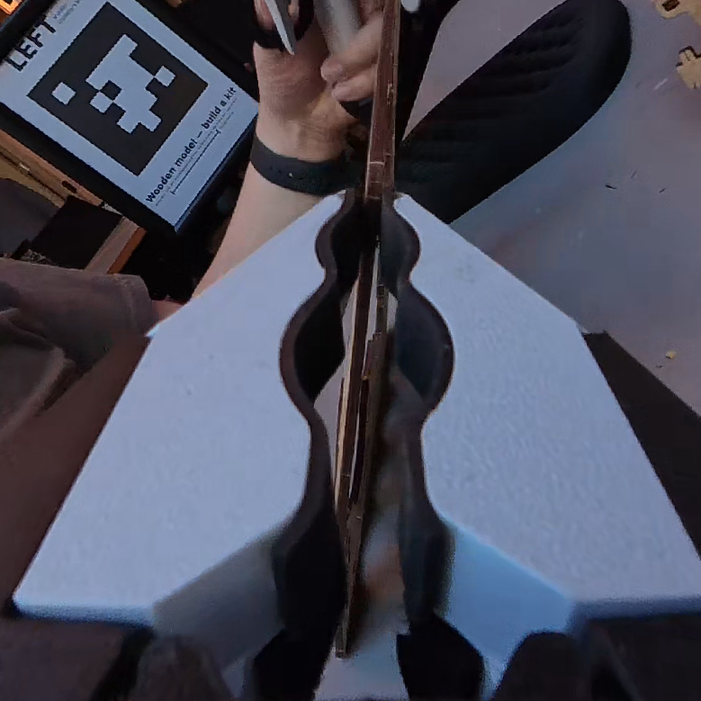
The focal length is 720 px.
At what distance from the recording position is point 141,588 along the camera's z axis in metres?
0.07

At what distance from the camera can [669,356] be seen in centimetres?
20.6

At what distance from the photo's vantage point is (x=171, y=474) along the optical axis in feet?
0.26

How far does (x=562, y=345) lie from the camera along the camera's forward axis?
0.09 m

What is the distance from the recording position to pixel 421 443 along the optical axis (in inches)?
3.20

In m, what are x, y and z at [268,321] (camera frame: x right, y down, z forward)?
(-0.011, -0.004, 0.099)

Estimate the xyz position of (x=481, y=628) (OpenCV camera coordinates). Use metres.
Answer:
(0.013, 0.027, 0.075)

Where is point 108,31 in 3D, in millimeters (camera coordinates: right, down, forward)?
(-288, -385, 837)

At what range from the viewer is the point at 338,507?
177 mm

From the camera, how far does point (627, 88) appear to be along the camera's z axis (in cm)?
31.4

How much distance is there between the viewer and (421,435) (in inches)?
3.24

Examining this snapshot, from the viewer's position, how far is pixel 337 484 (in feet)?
0.59
